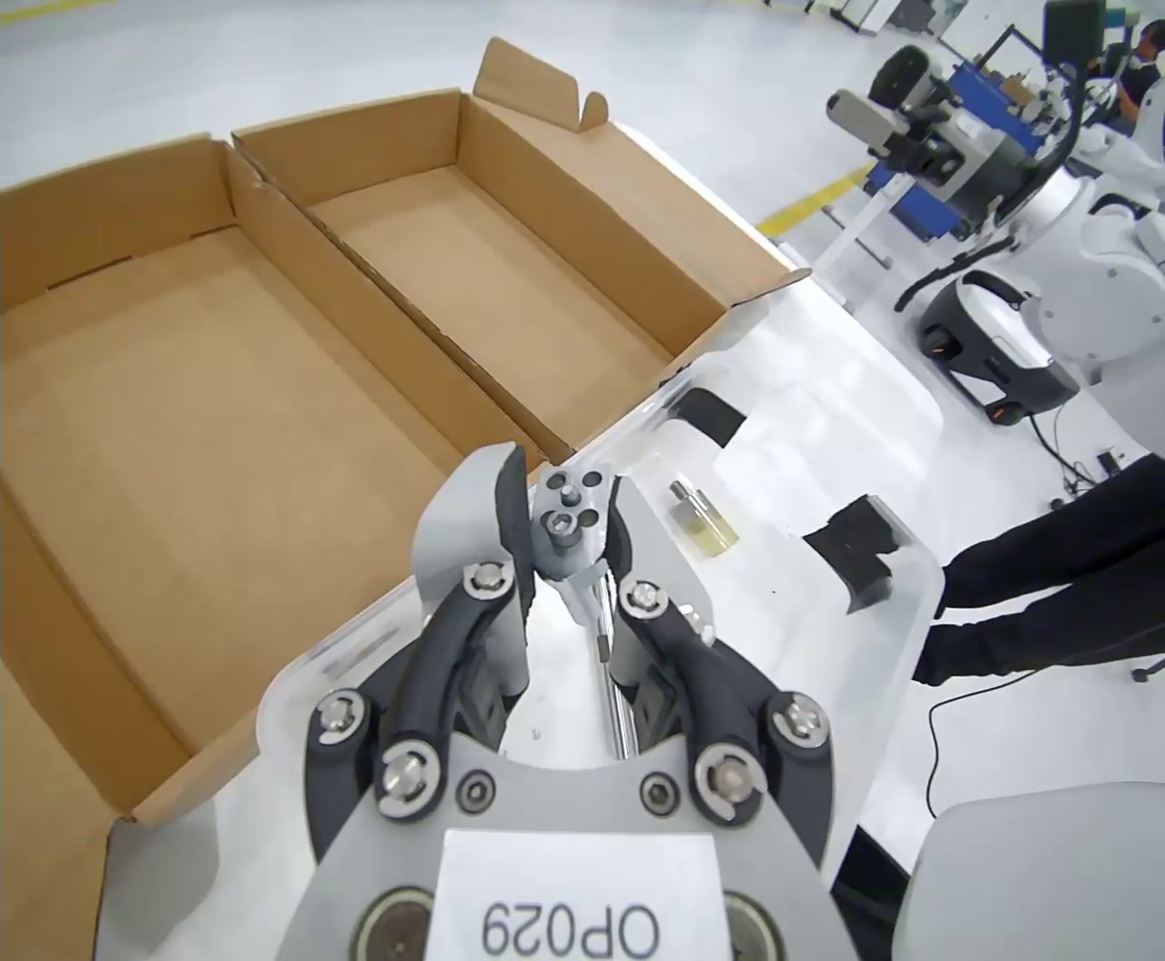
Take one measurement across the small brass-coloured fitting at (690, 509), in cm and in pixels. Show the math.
Actual span ≈ 6.2 cm
Edge pixels: (670, 485), (725, 551)
Apparent span = sqrt((725 - 670)^2 + (551 - 485)^2) = 86 px
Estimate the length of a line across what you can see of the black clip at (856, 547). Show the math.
Actual span ≈ 6.3 cm
Edge pixels: (836, 513), (886, 597)
Apparent span = sqrt((886 - 836)^2 + (597 - 513)^2) = 98 px
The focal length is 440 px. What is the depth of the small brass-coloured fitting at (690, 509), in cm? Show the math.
Distance from the camera = focal length * actual span / apparent span = 440 * 6.2 / 86 = 31.7 cm
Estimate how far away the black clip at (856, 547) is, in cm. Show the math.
Distance from the camera = focal length * actual span / apparent span = 440 * 6.3 / 98 = 28.3 cm
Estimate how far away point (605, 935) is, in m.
0.05
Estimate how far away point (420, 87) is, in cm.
156.7
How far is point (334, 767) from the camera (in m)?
0.07
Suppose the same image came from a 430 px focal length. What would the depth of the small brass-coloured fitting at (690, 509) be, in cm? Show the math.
Distance from the camera = focal length * actual span / apparent span = 430 * 6.2 / 86 = 31.0 cm
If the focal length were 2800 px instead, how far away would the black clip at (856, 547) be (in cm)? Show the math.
Distance from the camera = focal length * actual span / apparent span = 2800 * 6.3 / 98 = 180.0 cm
